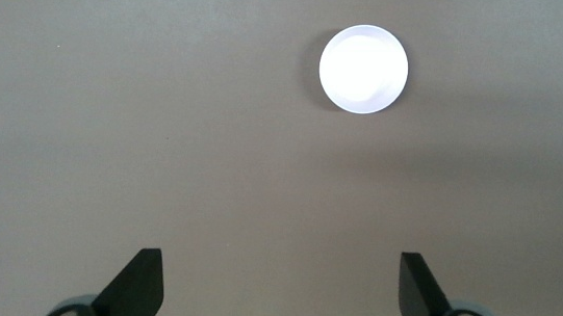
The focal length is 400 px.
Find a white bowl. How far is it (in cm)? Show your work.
Pixel: (362, 71)
Opposite edges: (318, 69), (408, 69)
Size in the image = 408 - 318 = 90 px
Physical size: about 12.3 cm
Depth = focal length * physical size / size in the image = 400 * 12.3 / 90 = 54.7 cm
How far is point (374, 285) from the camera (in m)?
0.636
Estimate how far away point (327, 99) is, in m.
0.592
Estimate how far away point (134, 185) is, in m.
0.617
